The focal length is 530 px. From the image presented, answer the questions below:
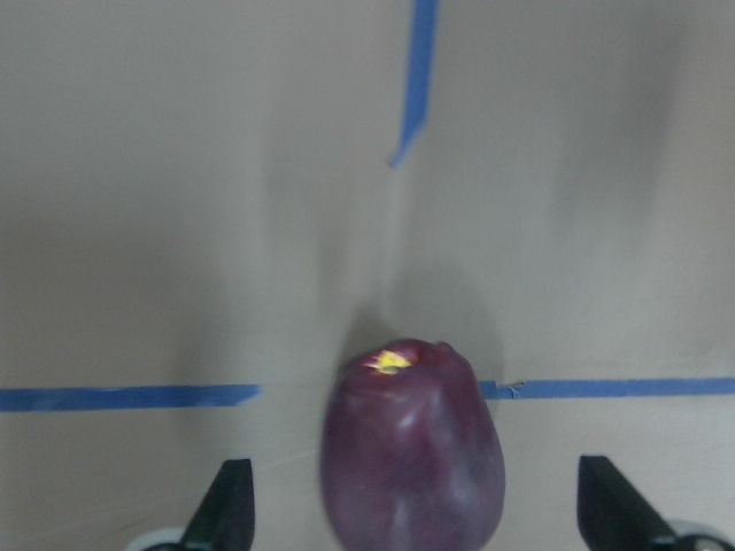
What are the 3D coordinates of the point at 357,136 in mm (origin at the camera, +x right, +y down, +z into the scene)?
(-5, -55, 206)

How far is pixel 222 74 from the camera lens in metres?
0.189

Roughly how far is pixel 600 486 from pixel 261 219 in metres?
0.145

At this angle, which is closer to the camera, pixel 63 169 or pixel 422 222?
pixel 63 169

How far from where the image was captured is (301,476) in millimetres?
243

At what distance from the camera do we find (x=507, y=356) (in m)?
0.250

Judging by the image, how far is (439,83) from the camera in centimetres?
20.8

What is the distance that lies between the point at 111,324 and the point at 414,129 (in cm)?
13.9

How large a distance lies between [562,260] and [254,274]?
0.137 metres

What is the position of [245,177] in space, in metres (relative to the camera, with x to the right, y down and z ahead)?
(-0.047, -0.038, 0.201)

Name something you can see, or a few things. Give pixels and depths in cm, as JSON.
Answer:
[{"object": "apple", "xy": [414, 460], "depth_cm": 18.0}]

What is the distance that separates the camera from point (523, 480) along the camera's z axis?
0.897 ft

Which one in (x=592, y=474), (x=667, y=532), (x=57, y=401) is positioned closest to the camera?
(x=667, y=532)

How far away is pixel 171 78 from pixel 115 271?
0.241 feet

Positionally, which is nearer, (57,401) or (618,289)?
(57,401)

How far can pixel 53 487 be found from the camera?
0.217 meters

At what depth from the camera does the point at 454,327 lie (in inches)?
9.43

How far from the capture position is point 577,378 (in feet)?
0.862
